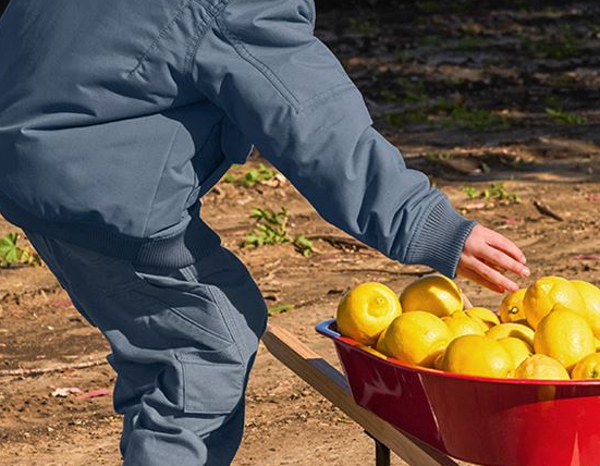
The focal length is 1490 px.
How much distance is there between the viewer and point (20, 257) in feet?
25.1

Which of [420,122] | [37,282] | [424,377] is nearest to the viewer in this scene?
[424,377]

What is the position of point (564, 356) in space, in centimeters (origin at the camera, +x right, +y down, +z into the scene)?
(59, 28, 341)

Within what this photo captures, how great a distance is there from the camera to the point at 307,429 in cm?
521

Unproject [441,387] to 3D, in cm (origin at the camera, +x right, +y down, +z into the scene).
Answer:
(31, 34, 331)

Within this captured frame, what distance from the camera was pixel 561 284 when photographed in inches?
146

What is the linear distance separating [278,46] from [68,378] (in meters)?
2.84

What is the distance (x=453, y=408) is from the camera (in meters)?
3.33

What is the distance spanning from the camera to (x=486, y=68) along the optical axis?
15.2 m

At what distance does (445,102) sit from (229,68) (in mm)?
9427

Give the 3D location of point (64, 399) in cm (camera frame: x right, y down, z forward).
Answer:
(-88, 62, 559)

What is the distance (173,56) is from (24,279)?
4.24m

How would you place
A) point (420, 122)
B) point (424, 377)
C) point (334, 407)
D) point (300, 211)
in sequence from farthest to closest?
1. point (420, 122)
2. point (300, 211)
3. point (334, 407)
4. point (424, 377)

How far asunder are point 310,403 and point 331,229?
2.87 metres

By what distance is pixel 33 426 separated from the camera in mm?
5299

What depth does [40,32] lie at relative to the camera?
3495mm

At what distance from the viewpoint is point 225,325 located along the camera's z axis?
12.1 feet

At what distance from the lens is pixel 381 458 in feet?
12.4

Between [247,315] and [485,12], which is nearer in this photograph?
[247,315]

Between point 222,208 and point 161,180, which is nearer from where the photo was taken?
point 161,180

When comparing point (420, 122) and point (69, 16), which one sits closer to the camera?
point (69, 16)

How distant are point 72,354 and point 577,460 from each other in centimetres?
326

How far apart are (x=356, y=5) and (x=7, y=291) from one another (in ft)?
50.4
